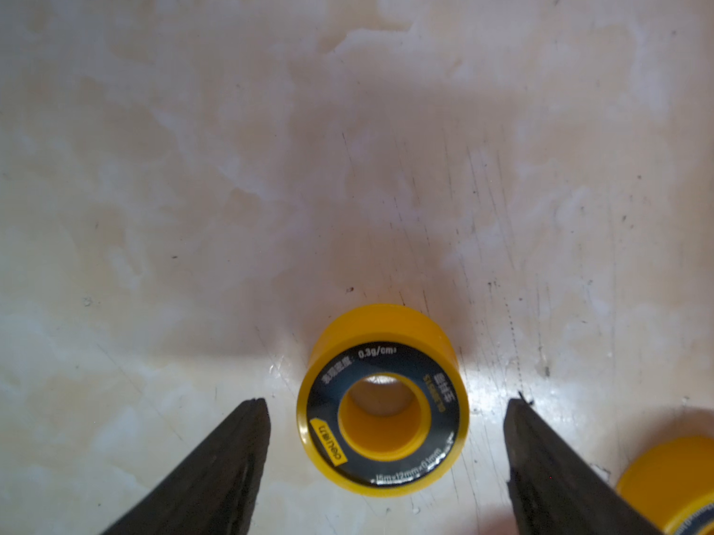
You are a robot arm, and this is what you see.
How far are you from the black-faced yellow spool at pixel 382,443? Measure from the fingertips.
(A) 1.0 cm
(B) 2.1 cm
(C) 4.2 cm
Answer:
(A) 1.0 cm
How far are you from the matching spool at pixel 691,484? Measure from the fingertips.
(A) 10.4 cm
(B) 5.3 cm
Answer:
(A) 10.4 cm
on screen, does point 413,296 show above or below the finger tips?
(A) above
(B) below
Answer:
(A) above
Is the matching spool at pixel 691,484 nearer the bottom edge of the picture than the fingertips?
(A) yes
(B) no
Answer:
(A) yes
